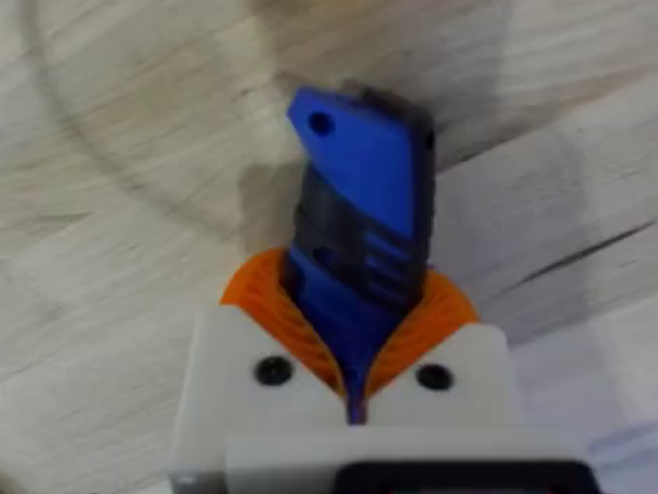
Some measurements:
Please tell me the depth of the spot at pixel <194, 93> as seen from the camera. Tell me briefly.
About 16.9 centimetres.
What's the z-distance of the spot at pixel <365, 192> from the camera? Tell me briefly.
16.2 centimetres, roughly.
Which of these two is further from the camera: the spot at pixel <148, 291>, the spot at pixel <406, 310>? Tell me briefly.
the spot at pixel <148, 291>
Compare the depth of the spot at pixel <300, 119> and the spot at pixel <150, 396>; which is closer to the camera? Tell me briefly.
the spot at pixel <300, 119>
How far from the camera would you say the spot at pixel <556, 17> is? Tell me briefly.
15.8 centimetres from the camera.
